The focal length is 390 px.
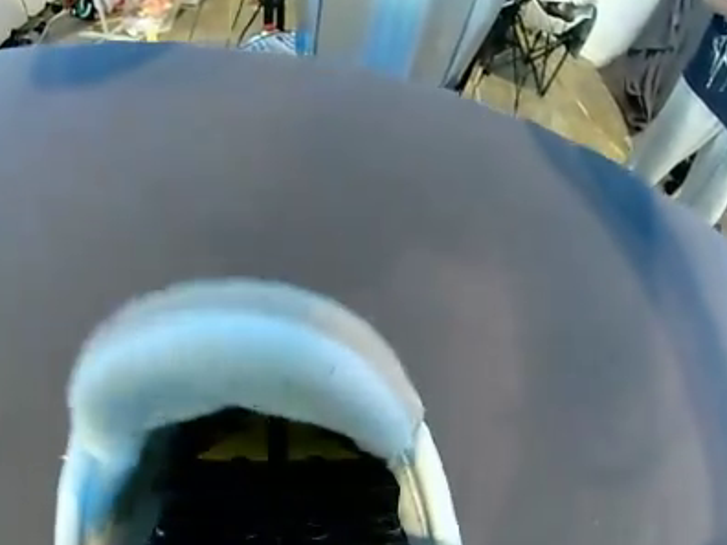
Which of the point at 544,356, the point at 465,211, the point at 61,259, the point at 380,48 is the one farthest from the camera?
the point at 380,48

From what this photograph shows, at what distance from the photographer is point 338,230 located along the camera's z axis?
0.19 meters

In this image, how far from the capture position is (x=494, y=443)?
162mm

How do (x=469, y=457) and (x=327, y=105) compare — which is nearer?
(x=469, y=457)

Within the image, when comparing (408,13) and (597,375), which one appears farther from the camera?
(408,13)

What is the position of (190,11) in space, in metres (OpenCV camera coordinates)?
(-0.830, -1.389, 1.552)

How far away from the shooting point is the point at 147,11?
1.37 metres

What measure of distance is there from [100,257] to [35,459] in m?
0.10

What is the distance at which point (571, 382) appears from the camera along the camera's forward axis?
18.6 centimetres

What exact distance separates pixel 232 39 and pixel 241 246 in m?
1.75

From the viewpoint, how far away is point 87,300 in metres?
0.14

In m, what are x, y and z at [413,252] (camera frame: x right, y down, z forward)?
(0.026, -0.010, 0.196)

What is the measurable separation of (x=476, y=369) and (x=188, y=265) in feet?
0.47

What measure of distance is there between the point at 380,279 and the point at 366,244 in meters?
0.02

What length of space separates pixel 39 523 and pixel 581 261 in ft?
1.06

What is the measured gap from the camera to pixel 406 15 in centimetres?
45.2

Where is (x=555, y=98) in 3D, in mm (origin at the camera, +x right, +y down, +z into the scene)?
(1129, -945, 1841)

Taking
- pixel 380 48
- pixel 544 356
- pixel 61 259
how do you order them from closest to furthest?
1. pixel 61 259
2. pixel 544 356
3. pixel 380 48

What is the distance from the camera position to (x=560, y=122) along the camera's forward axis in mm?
1726

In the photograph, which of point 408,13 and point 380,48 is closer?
point 408,13

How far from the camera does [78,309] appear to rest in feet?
0.47

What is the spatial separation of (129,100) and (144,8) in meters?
1.87

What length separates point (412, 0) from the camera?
431mm
